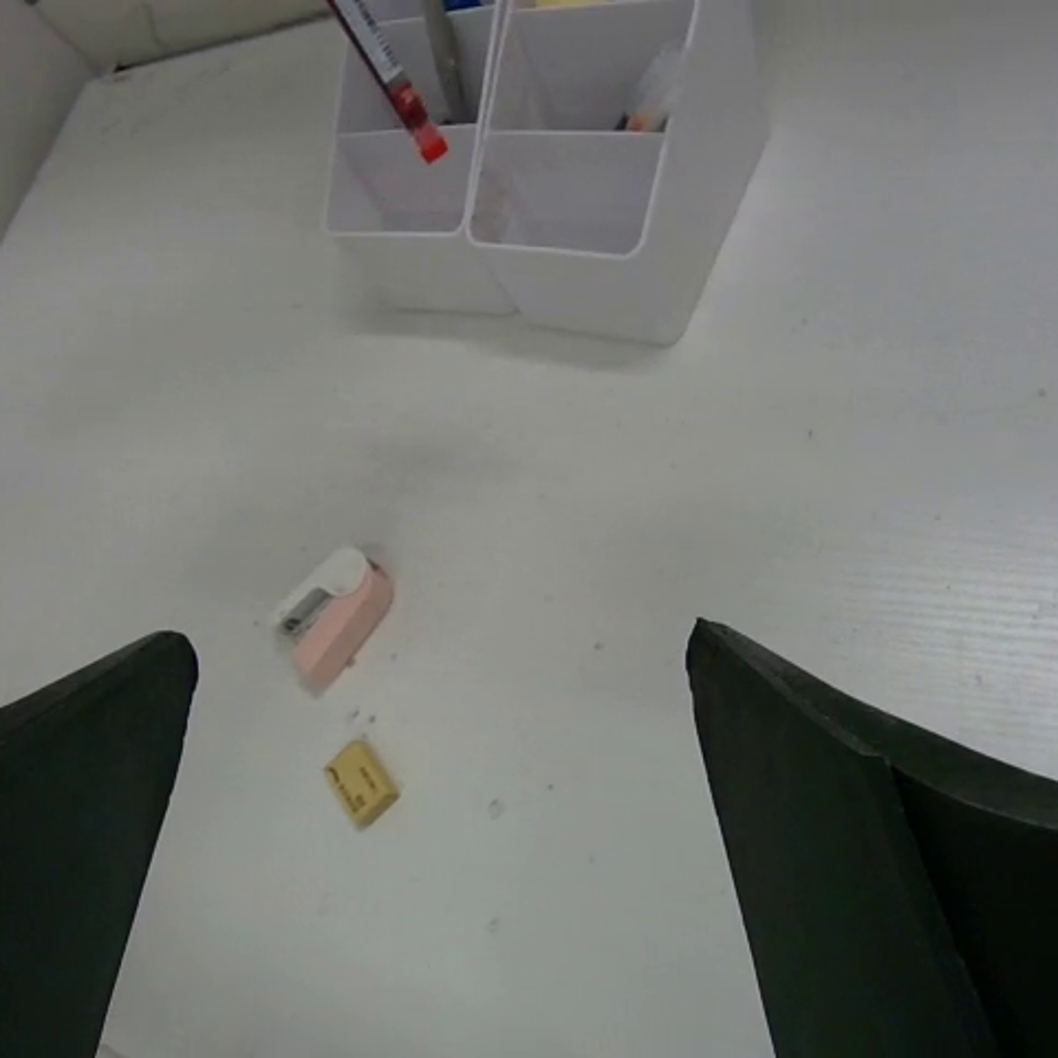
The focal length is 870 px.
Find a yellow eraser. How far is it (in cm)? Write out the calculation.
Pixel: (360, 781)
Edge pixels: (340, 752), (380, 813)
Apparent span = √((380 − 340)² + (813 − 752)²) = 73 px
True span ≈ 3.5 cm
Distance from the camera = focal length × true span / apparent span = 870 × 3.5 / 73 = 41.7 cm
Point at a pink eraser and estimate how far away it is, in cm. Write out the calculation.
Pixel: (340, 605)
Edge pixels: (294, 655), (380, 569)
Apparent span = √((380 − 294)² + (655 − 569)²) = 122 px
True span ≈ 5.9 cm
Distance from the camera = focal length × true span / apparent span = 870 × 5.9 / 122 = 42.1 cm
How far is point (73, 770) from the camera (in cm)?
10.5
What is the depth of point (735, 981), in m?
0.31
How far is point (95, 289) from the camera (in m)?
0.68
